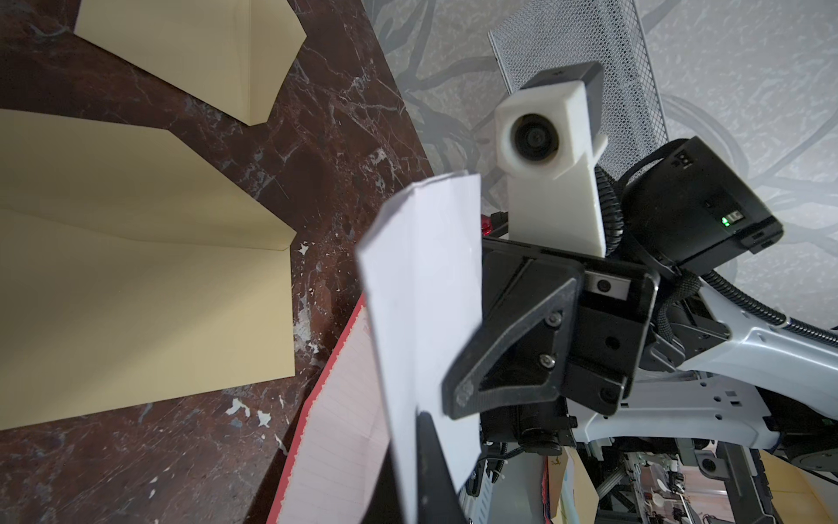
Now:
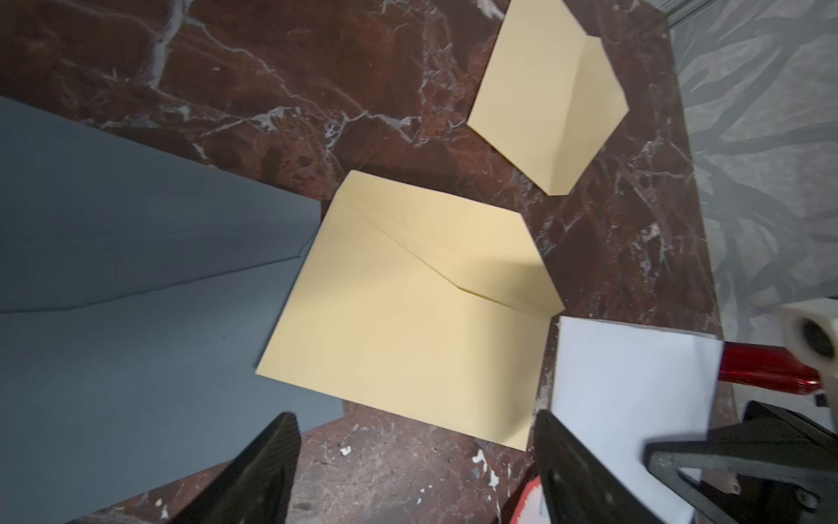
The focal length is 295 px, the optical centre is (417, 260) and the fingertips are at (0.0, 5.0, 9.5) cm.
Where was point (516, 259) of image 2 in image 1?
[199, 190]
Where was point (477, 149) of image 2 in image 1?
[109, 69]
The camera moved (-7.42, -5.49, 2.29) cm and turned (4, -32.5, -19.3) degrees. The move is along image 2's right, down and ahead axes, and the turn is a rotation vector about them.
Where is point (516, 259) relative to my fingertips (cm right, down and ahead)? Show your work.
In image 1: (199, 190)
Lens distortion: small
With the camera's turn undone = (199, 190) rotated by (-4, 32.5, 19.3) degrees = (419, 192)
Shift in x = 419 - 516 = -97 px
Pixels from centre = 419 - 417 = 2 px
Depth = (focal length * move right - pixels from centre * move ahead) / shift = (295 * (-7.42) - 2 * 2.29) / (-97) = (-2188.9 - 4.58) / (-97) = -2193.48 / (-97) = 22.6 cm
Right of the camera = (x - centre x) * depth / focal length = (516 - 417) * 22.6 / 295 = 7.6 cm
Down from the camera = (y - centre y) * depth / focal length = (259 - 260) * 22.6 / 295 = -0.1 cm
From the fingertips = (right, down, depth) - fingertips = (7.6, -0.1, 22.6) - (0.0, 5.0, 9.5) = (7.6, -5.1, 13.1) cm
Would closing now pinch that exact spot? no
